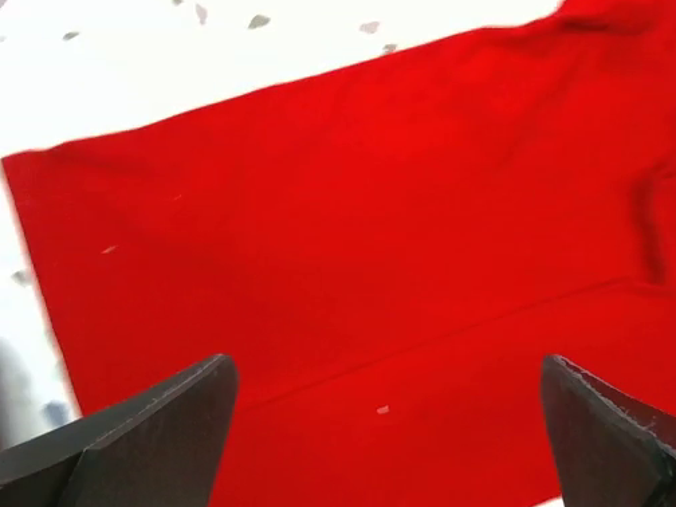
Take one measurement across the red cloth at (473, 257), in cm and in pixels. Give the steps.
True size ≈ 31.7 cm
Edges: (401, 52), (556, 493)
Apparent size = √((556 - 401)² + (493 - 52)²) = 467 px
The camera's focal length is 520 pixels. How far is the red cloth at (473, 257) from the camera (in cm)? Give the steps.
Distance = focal length × true size / apparent size = 520 × 31.7 / 467 = 35.3 cm
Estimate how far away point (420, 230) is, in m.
0.35
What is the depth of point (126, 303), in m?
0.33
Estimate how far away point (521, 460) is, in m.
0.34
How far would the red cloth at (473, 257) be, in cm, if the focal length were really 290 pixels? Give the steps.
Distance = focal length × true size / apparent size = 290 × 31.7 / 467 = 19.7 cm
